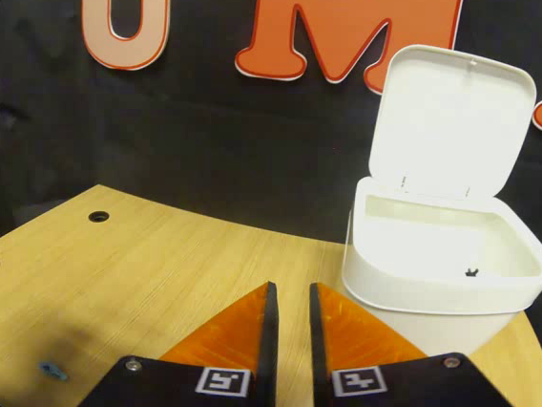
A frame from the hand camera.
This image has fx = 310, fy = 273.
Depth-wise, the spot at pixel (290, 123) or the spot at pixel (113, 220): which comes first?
Pretty sure it's the spot at pixel (290, 123).

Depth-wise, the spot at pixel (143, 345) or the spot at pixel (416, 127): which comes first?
Pretty sure it's the spot at pixel (416, 127).

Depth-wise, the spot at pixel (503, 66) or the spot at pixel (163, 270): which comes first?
Pretty sure it's the spot at pixel (503, 66).

